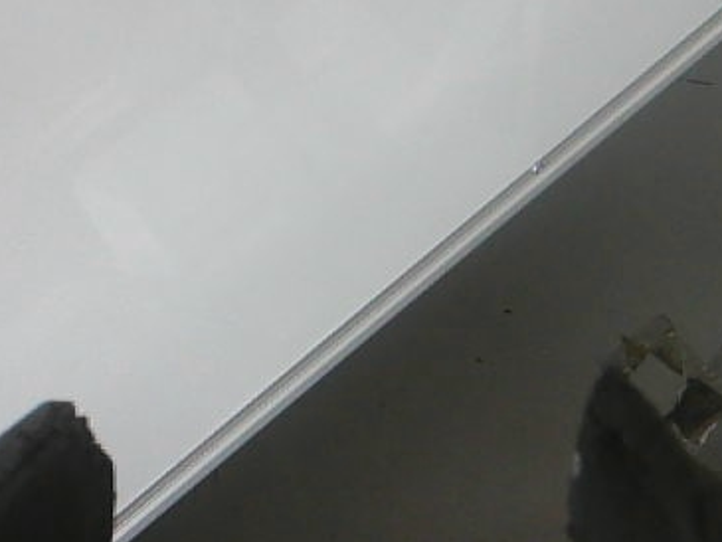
Of the spot at (x=521, y=345) and the spot at (x=333, y=271), which has the smaller depth?
A: the spot at (x=521, y=345)
B: the spot at (x=333, y=271)
B
Of the spot at (x=717, y=376) and the spot at (x=198, y=97), which has the smaller depth?
A: the spot at (x=717, y=376)
B: the spot at (x=198, y=97)
B
Of the spot at (x=163, y=238) and the spot at (x=541, y=301), which has the smaller depth?
A: the spot at (x=541, y=301)
B: the spot at (x=163, y=238)
B
